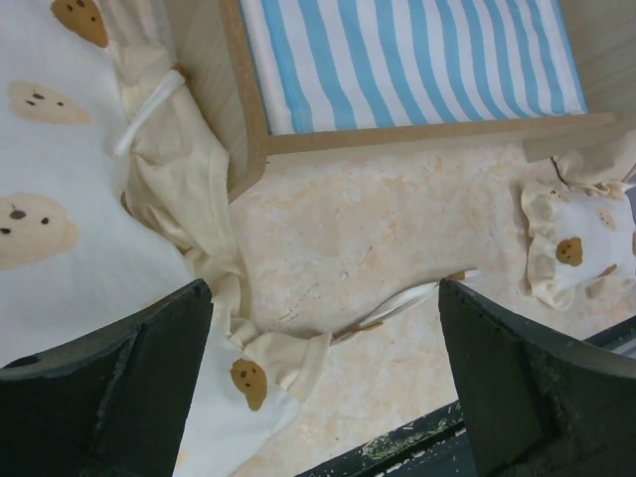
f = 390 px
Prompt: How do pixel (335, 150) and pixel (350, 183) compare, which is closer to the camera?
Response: pixel (335, 150)

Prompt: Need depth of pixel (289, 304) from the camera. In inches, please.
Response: 14.1

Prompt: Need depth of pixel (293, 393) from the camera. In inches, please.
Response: 11.6

